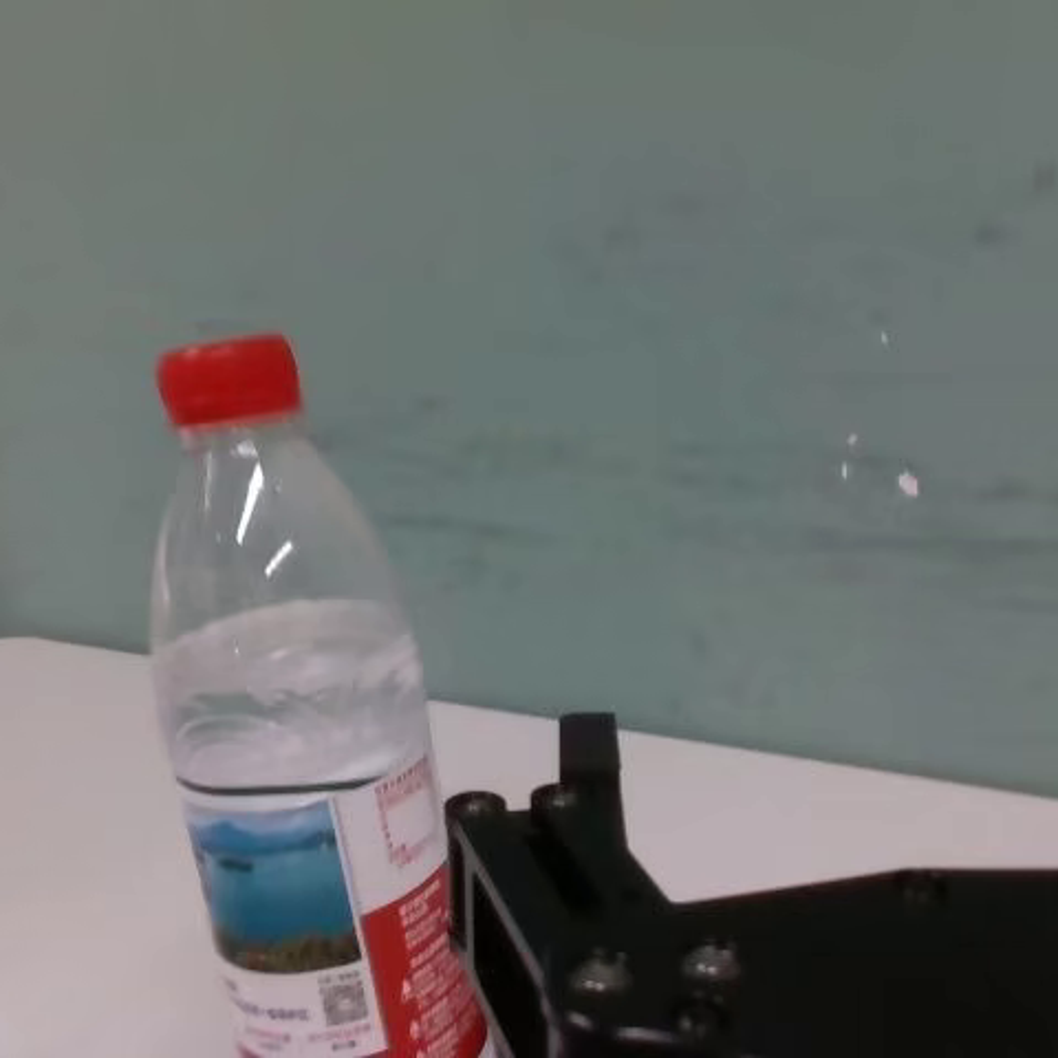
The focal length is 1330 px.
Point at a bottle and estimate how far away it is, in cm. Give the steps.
Location: (287, 666)
Opposite edges: (164, 731), (420, 685)
Span in pixels = √((420 − 164)² + (731 − 685)²) = 260 px
True span ≈ 6.1 cm
Depth = focal length × true span / span in pixels = 1330 × 6.1 / 260 = 31.2 cm
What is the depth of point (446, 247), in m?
0.63
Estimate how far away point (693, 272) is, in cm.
55.1
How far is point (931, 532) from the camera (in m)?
0.52
